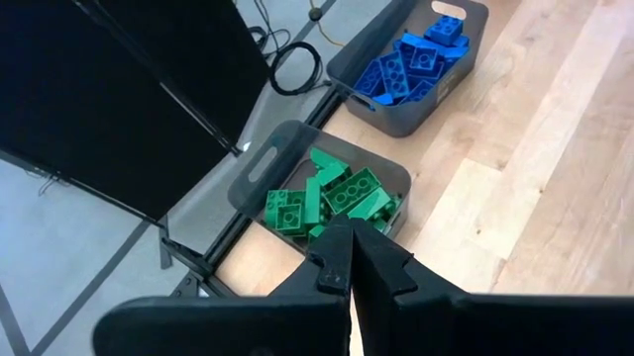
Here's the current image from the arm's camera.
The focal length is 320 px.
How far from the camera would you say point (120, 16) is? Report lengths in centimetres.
105.0cm
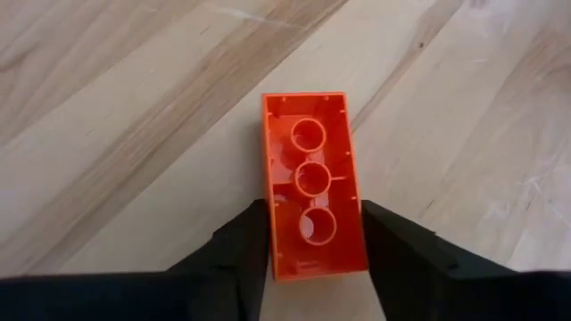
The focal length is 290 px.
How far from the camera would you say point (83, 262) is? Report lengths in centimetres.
9.9cm
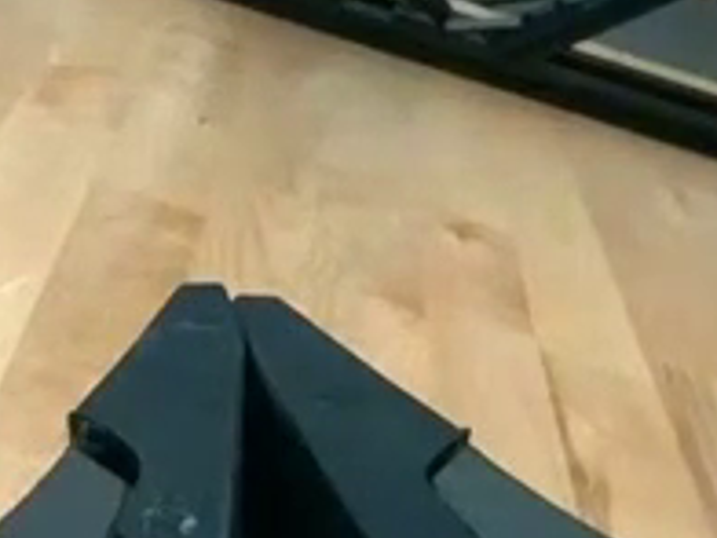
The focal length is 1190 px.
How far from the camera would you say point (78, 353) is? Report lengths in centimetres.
38.2cm
